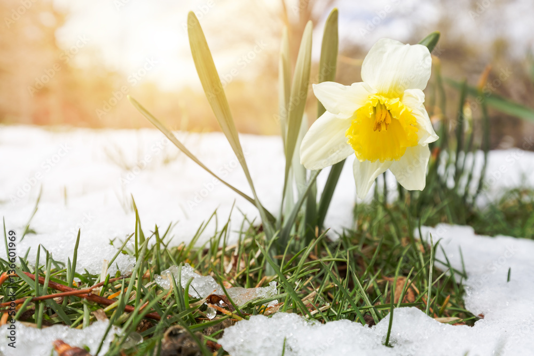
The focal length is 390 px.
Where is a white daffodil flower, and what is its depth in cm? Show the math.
Position in the image: (377, 118)
Edges: (356, 193), (418, 45)
Apparent span = sqrt((418 - 356)**2 + (193 - 45)**2) = 160 px
Actual span ~ 9.2 cm
Depth = focal length * actual span / apparent span = 390 * 9.2 / 160 = 22.4 cm
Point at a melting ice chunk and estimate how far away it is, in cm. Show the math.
Position in the image: (213, 286)
Edges: (155, 276), (277, 301)
Apparent span = sqrt((277 - 155)**2 + (301 - 276)**2) = 125 px
Actual span ~ 7.4 cm
Depth = focal length * actual span / apparent span = 390 * 7.4 / 125 = 23.1 cm
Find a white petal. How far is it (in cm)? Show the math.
Position in the image: (397, 66)
Edges: (361, 68), (431, 65)
Apparent span = sqrt((431 - 361)**2 + (68 - 65)**2) = 70 px
Actual span ~ 3.9 cm
Depth = focal length * actual span / apparent span = 390 * 3.9 / 70 = 21.7 cm
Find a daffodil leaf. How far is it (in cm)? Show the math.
Position in the image: (219, 102)
Edges: (187, 16), (271, 237)
Apparent span = sqrt((271 - 187)**2 + (237 - 16)**2) = 236 px
Actual span ~ 14.7 cm
Depth = focal length * actual span / apparent span = 390 * 14.7 / 236 = 24.3 cm
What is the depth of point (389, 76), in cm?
21.9
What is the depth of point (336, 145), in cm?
23.2
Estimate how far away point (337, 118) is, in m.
0.228
